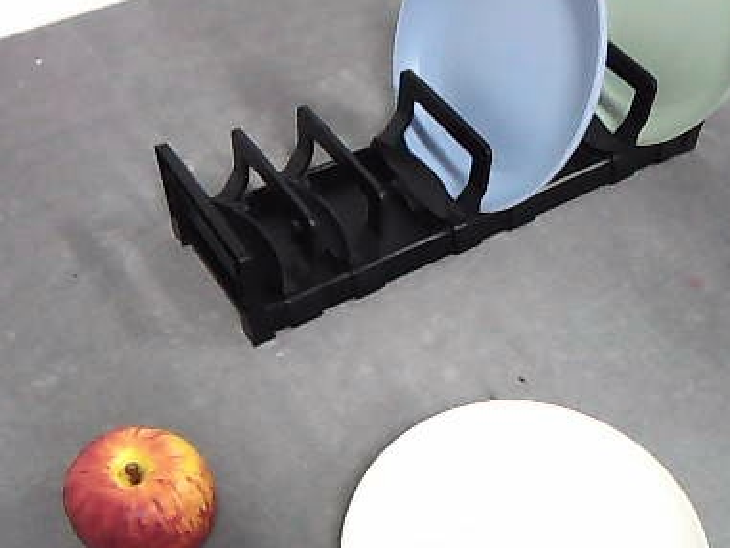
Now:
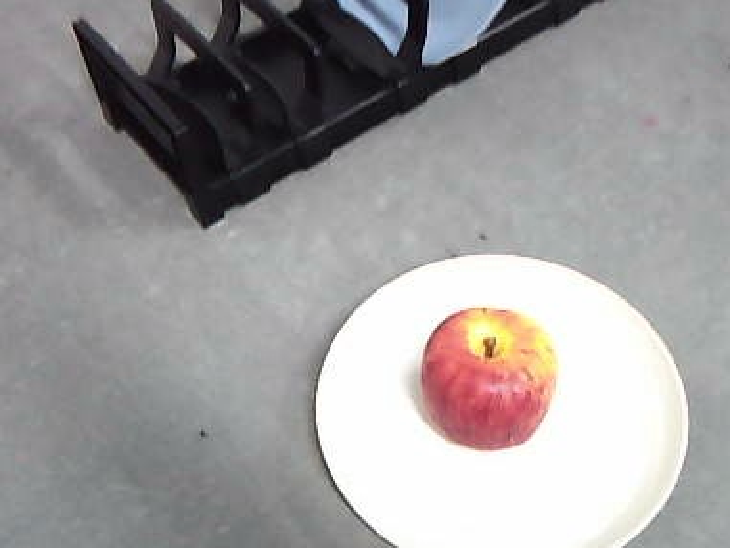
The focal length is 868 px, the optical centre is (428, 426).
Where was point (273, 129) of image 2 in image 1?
[331, 259]
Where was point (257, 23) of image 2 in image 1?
[328, 159]
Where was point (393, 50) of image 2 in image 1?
[454, 196]
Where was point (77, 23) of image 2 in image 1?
[159, 146]
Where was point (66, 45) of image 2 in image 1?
[146, 160]
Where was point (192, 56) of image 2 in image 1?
[263, 184]
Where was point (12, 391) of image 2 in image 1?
[47, 489]
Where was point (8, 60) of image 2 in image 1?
[90, 168]
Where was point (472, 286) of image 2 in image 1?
[505, 429]
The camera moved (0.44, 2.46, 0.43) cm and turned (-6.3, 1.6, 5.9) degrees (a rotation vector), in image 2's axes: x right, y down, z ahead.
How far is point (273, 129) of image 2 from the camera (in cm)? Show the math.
In image 1: (331, 259)
Lens distortion: small
With the camera's turn undone = (331, 259) rotated by (6.3, -1.6, -5.9) degrees = (281, 169)
Parallax in y = 169 − 129 = 40 px
Pixels from centre = 169 − 426 = -257 px
Depth = (focal length × move down − pixels from centre × move ahead) / parallax = (868 × 2.46 − (-257) × 0.43) / 40 = (2135.28 − (-110.51)) / 40 = 2245.79 / 40 = 56.1 cm
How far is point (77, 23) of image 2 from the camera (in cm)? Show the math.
In image 1: (159, 146)
Lens distortion: small
With the camera's turn undone = (159, 146) rotated by (6.3, -1.6, -5.9) degrees = (86, 66)
Parallax in y = 66 − 23 = 43 px
Pixels from centre = 66 − 426 = -360 px
Depth = (focal length × move down − pixels from centre × move ahead) / parallax = (868 × 2.46 − (-360) × 0.43) / 43 = (2135.28 − (-154.8)) / 43 = 2290.08 / 43 = 53.3 cm
